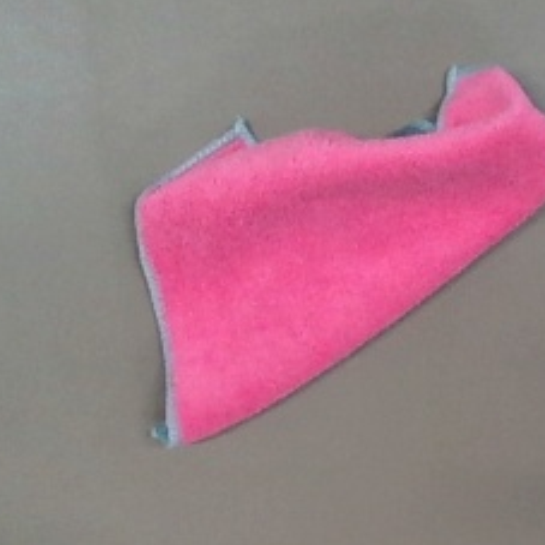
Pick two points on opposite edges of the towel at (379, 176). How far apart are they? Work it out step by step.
True size ≈ 23.6 cm
Opposite edges: (161, 333), (514, 80)
Size in the image = sqrt((514 - 161)^2 + (333 - 80)^2) = 434 px
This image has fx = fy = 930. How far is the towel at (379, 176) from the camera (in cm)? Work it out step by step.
Depth = focal length * true size / size in the image = 930 * 23.6 / 434 = 50.6 cm
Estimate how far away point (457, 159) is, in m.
0.492
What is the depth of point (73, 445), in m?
0.546
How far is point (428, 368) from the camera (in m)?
0.536
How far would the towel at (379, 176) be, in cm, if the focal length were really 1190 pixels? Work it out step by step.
Depth = focal length * true size / size in the image = 1190 * 23.6 / 434 = 64.7 cm
